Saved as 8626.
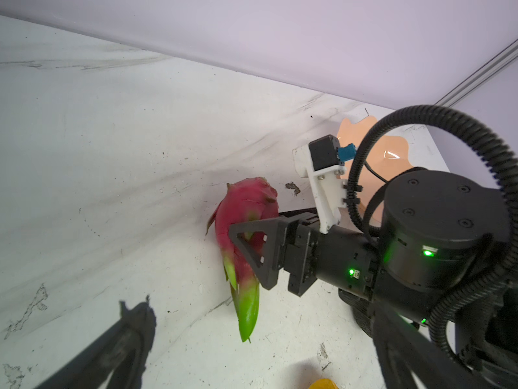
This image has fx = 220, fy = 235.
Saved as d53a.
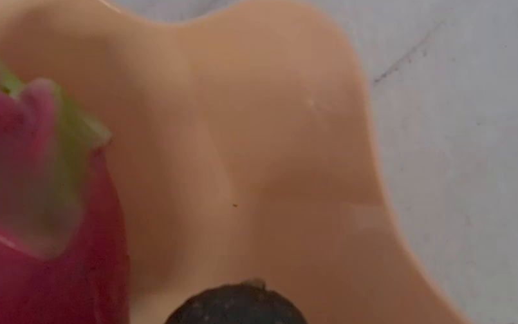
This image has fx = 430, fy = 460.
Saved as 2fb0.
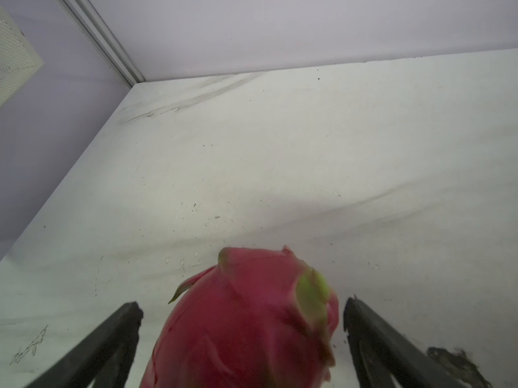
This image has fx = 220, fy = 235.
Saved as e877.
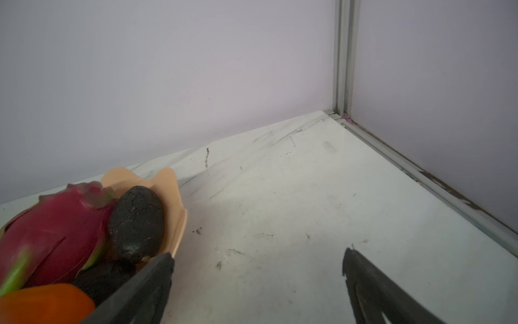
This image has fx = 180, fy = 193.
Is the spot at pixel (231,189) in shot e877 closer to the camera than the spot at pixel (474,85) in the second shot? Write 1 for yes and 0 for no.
0
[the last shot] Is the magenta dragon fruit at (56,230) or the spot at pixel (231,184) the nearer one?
the magenta dragon fruit at (56,230)
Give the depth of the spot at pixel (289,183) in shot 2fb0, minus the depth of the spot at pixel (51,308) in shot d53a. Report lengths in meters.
0.143 m
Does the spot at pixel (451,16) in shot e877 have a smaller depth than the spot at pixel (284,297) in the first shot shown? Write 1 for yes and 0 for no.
1
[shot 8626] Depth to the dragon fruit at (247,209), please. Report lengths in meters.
~0.262 m
